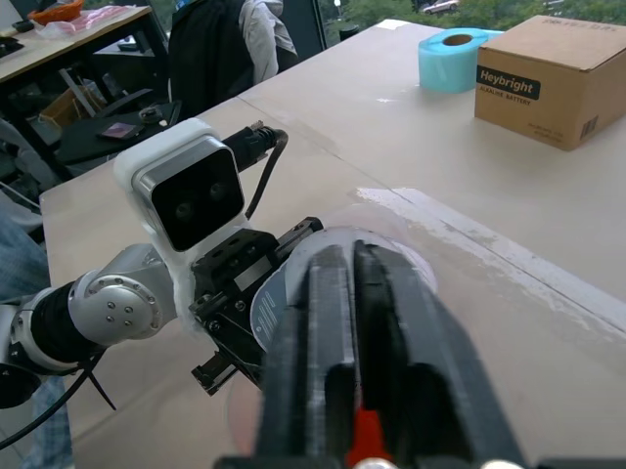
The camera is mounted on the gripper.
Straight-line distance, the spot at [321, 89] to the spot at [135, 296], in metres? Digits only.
0.510
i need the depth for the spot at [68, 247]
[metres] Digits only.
0.521
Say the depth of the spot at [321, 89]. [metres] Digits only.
0.647
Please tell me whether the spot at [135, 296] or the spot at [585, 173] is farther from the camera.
spot at [585, 173]
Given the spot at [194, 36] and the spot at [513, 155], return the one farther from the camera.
spot at [194, 36]
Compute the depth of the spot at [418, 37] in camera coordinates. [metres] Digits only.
0.687
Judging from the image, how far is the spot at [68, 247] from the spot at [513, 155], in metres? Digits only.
0.566
